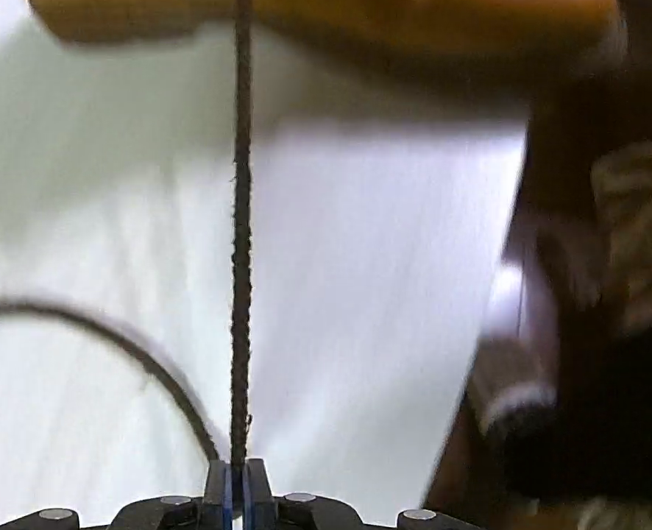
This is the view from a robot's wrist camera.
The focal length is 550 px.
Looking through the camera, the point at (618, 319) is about 817mm away.
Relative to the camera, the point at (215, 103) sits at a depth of 251mm.
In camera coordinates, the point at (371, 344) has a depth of 215mm.
